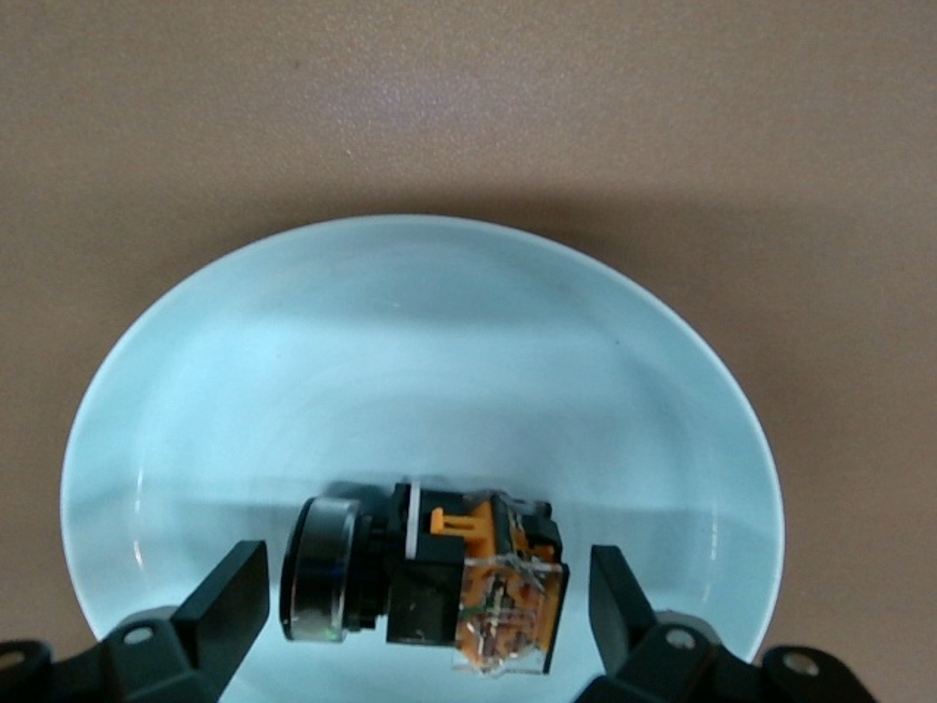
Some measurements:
Quick question: up or down in the image to get the gripper closer to the light blue plate at (x=426, y=336)?
Up.
Looking at the frame, which way is the light blue plate at (x=426, y=336) from the orange switch at (x=438, y=579), up or down?
Up.
